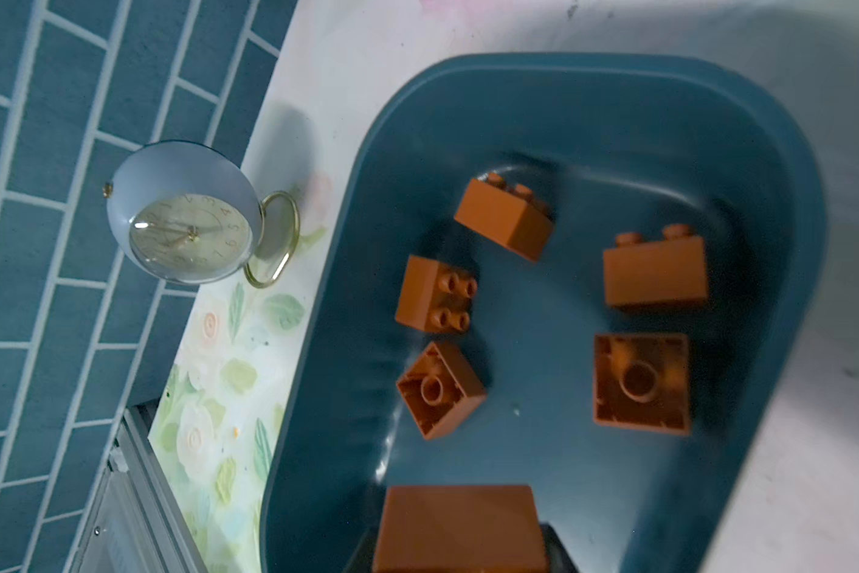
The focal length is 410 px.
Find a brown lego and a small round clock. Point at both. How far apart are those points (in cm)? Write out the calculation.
Brown lego: pixel (459, 562), depth ≈ 7.1 cm
Small round clock: pixel (187, 210), depth ≈ 26.1 cm
Gap in the image plane ≈ 19.8 cm
Depth gap = 26.1 - 7.1 = 19.0 cm
Total distance = sqrt(gap in the image plane^2 + depth gap^2) = sqrt(19.8^2 + 19.0^2) = 27.4 cm
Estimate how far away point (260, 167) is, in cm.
34.5
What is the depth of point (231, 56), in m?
0.366
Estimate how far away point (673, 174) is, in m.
0.162
